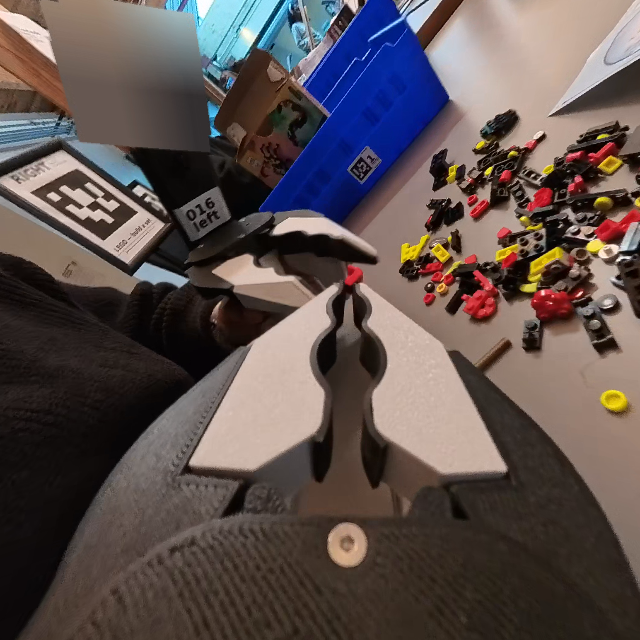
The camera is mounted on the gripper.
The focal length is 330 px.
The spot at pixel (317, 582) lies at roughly 4.7 cm from the camera.
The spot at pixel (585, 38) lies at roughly 24.8 cm from the camera.
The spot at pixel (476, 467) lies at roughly 6.3 cm from the camera.
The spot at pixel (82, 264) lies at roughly 362.0 cm from the camera.
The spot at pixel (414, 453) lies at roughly 6.6 cm from the camera.
